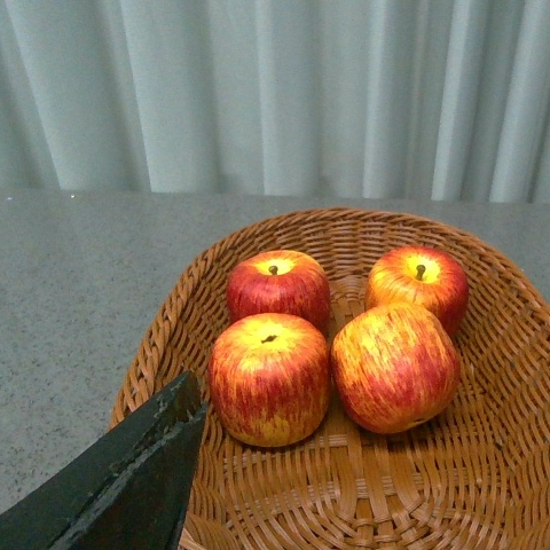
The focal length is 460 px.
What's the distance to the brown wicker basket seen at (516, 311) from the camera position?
30.2 centimeters

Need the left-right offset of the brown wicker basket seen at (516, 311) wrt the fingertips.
right 10.7 centimeters

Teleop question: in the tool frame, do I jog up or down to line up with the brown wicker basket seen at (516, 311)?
down

